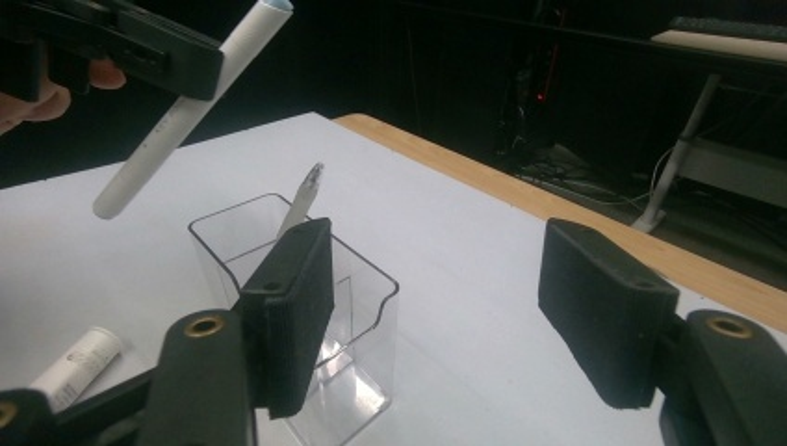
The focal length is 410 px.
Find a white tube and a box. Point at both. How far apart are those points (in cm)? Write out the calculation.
White tube: at (64, 381), depth ≈ 24.3 cm
Box: at (351, 385), depth ≈ 21.0 cm
Offset in the image plane ≈ 17.8 cm
Depth offset = 24.3 − 21.0 = 3.3 cm
Total distance = √(offset in the image plane² + depth offset²) = √(17.8² + 3.3²) = 18.1 cm
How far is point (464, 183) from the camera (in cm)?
55.2
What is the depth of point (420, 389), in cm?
27.0
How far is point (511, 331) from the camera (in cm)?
31.4
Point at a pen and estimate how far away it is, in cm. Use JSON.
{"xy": [310, 186], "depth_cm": 24.2}
